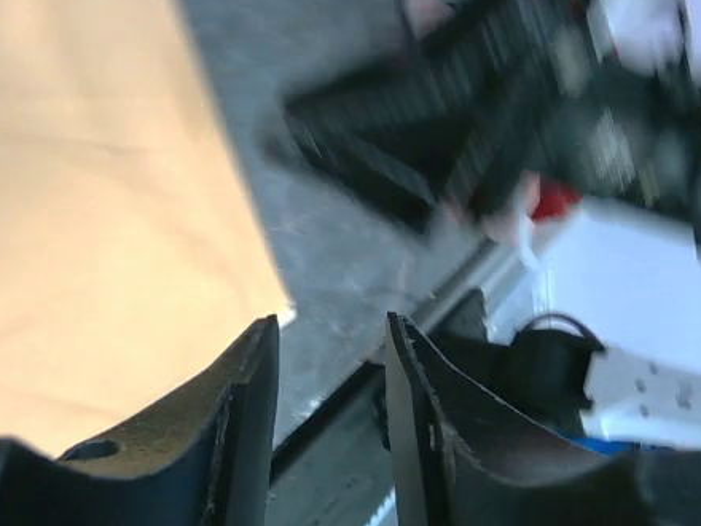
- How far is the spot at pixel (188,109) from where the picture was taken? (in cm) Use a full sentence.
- The camera is separated from the spot at pixel (188,109) by 33.1 cm.
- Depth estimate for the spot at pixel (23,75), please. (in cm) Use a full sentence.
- In camera coordinates, the spot at pixel (23,75) has a depth of 25.7 cm.
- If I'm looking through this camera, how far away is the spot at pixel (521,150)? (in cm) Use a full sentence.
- The range from the camera to the spot at pixel (521,150) is 22.0 cm.
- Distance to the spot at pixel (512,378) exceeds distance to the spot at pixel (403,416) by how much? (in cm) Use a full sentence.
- The distance from the camera to the spot at pixel (512,378) exceeds that to the spot at pixel (403,416) by 40.1 cm.
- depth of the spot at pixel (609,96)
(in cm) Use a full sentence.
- The distance between the lens and the spot at pixel (609,96) is 21.8 cm.
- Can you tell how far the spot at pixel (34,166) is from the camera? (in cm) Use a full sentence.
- The depth at the spot at pixel (34,166) is 26.6 cm.
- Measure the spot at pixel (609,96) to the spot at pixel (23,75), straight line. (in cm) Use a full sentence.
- The actual distance between the spot at pixel (609,96) and the spot at pixel (23,75) is close to 23.3 cm.
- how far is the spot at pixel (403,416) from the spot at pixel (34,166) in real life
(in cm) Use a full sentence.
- Between the spot at pixel (34,166) and the spot at pixel (403,416), the distance is 22.2 cm.
